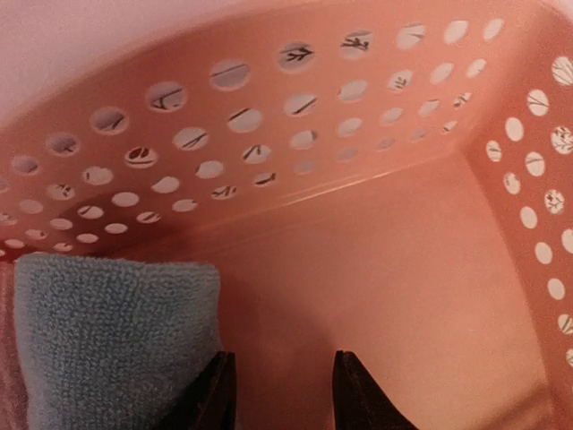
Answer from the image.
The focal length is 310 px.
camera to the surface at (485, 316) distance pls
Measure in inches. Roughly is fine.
4 inches from the camera.
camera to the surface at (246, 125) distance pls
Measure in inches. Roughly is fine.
3 inches from the camera.
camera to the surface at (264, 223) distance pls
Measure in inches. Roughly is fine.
5 inches from the camera.
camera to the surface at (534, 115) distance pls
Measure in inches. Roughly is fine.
3 inches from the camera.
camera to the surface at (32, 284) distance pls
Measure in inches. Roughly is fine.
2 inches from the camera.
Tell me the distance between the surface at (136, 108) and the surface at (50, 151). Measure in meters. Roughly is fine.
They're about 0.03 meters apart.
